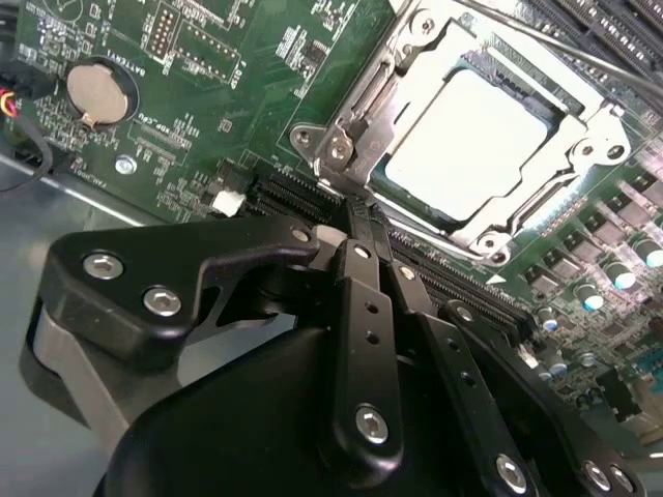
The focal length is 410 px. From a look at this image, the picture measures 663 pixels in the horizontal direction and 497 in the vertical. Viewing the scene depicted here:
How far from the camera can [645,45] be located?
12.1 cm

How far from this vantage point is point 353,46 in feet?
0.420

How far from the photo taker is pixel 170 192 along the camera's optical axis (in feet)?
0.533

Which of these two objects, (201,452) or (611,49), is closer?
(201,452)

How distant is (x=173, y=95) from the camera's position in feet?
0.461

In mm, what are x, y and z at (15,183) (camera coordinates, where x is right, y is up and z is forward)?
(-113, 23, 146)

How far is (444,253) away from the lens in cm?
17.1

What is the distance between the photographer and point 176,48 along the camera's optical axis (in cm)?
13.2

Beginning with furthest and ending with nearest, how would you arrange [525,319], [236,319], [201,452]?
[525,319]
[236,319]
[201,452]

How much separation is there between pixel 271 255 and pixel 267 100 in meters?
0.066

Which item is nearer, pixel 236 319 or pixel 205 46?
pixel 236 319

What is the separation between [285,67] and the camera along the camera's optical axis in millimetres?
133

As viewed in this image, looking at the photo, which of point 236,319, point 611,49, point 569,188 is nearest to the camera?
point 236,319

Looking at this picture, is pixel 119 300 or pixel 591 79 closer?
pixel 119 300

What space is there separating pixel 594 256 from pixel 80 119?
0.643 feet

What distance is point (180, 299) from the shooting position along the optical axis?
7.2 cm

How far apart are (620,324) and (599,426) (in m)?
0.064

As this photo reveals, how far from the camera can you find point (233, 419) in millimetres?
61

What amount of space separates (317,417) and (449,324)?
49 millimetres

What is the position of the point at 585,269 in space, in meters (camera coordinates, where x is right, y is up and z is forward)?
(0.108, -0.010, 0.172)

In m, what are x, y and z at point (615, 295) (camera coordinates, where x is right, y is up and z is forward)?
(0.126, -0.022, 0.179)

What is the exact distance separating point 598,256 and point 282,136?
13.6 cm

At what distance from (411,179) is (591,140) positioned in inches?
2.33
